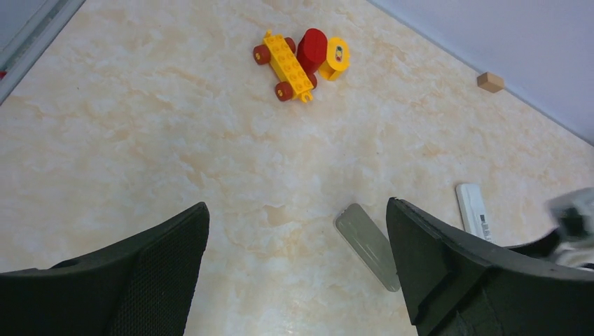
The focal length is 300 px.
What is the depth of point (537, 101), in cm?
71.4
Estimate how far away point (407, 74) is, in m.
0.574
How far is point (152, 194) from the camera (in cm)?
34.9
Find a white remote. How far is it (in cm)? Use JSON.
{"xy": [468, 195], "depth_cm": 52.3}
